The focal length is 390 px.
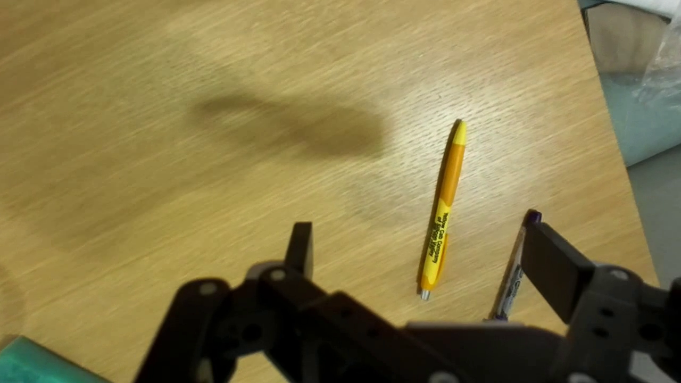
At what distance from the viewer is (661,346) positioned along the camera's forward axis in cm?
11.4

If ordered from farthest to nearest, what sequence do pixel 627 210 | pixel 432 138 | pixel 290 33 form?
pixel 627 210
pixel 432 138
pixel 290 33

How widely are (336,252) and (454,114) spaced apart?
0.13 meters

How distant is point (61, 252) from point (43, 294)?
0.125 feet

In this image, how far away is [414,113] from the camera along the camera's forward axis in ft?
0.88

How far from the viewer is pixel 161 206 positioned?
0.901ft

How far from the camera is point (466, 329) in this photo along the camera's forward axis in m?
0.10

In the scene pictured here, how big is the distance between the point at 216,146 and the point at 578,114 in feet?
0.84

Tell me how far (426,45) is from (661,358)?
20.7 centimetres

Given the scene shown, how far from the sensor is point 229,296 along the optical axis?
0.355 feet

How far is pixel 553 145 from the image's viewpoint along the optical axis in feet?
0.93

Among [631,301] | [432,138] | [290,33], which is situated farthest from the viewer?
[432,138]

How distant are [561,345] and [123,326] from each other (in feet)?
1.03

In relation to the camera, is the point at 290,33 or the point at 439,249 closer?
the point at 290,33

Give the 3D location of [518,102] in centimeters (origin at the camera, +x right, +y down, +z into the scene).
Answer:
(12.2, -6.3, 27.2)

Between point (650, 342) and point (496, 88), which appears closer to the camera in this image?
point (650, 342)

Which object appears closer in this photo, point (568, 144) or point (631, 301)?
point (631, 301)

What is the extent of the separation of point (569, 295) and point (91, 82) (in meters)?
0.28

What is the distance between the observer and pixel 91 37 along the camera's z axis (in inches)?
9.50

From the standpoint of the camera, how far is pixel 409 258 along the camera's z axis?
0.30 metres

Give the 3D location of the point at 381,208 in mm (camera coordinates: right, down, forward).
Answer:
(27, 11, 286)

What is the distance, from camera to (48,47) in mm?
241

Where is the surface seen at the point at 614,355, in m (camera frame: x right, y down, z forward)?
(0.053, 0.032, 0.076)
